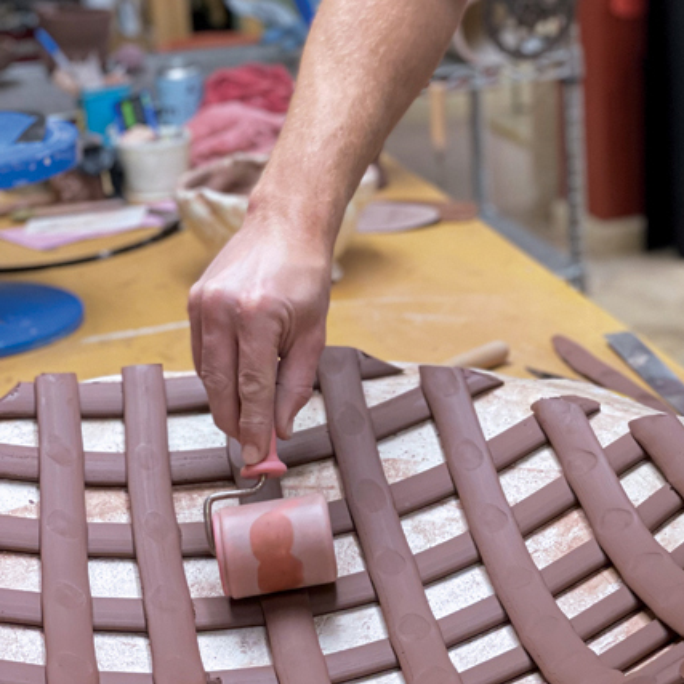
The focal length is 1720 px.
What's the camera's distance to point column 358, row 329?
Answer:
Approx. 6.4 ft
What's the camera's distance to the white plastic container?
Answer:
Approx. 7.5 ft
What's the camera's distance to the brown clay strip located at column 167, row 596?
Answer:
Approx. 4.8 ft
What's the camera's distance to point column 223, row 281?
Answer:
Approx. 4.8 ft
What's the camera's distance to point column 335, row 52?
Answer:
Approx. 5.1 ft
